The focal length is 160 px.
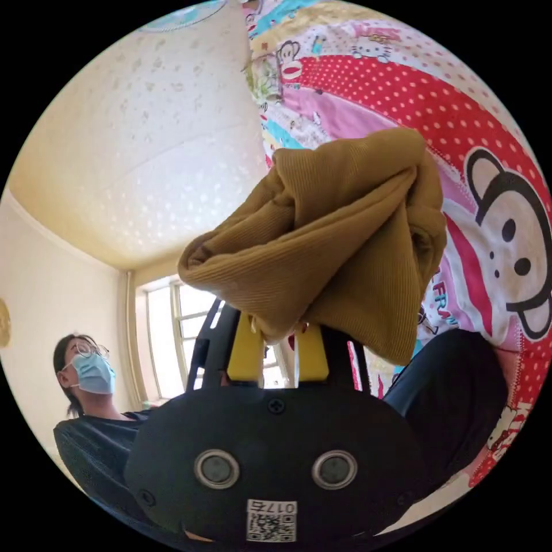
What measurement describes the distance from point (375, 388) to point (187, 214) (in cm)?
203.0

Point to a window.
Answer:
(167, 339)

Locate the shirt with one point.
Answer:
(327, 246)

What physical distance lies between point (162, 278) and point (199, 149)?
185.2cm

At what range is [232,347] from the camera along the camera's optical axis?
0.233 feet

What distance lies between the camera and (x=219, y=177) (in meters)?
1.224

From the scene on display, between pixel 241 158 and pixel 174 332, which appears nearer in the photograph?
pixel 241 158

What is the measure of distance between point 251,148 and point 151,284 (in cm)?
234.9

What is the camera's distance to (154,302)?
2193 mm

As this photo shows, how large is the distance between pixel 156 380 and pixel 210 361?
2957mm

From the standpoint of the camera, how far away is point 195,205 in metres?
1.447

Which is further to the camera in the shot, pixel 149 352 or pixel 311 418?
pixel 149 352

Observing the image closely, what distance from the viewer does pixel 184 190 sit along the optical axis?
1221mm

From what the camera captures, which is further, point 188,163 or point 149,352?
point 149,352

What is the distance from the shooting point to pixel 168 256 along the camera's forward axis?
2114 mm

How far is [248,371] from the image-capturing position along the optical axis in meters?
0.061

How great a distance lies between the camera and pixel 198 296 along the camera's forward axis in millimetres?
2202

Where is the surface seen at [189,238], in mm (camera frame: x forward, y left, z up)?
(1876, 1124, 570)

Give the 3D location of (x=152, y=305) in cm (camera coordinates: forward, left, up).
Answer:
(217.9, 204.7, -39.1)
